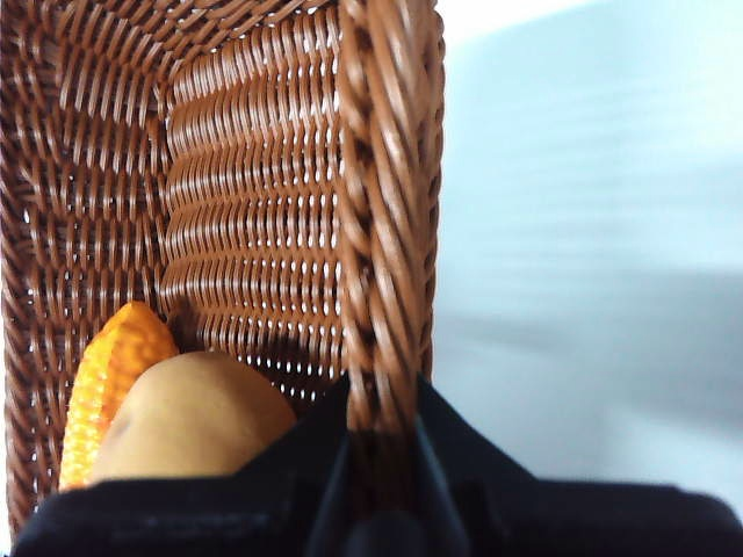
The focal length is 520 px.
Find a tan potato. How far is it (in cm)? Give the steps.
Position in the image: (202, 412)
Edges: (115, 418), (291, 410)
Size in pixels = √((291 - 115)² + (418 - 410)²) = 176 px
True size ≈ 4.8 cm
Distance from the camera = focal length × true size / size in pixels = 520 × 4.8 / 176 = 14.2 cm
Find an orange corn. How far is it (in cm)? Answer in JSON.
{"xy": [135, 341], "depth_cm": 18.7}
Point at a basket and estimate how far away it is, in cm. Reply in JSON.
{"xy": [221, 163], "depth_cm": 20.2}
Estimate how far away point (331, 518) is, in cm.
7.4
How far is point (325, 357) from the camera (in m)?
0.169
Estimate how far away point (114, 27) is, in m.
0.205
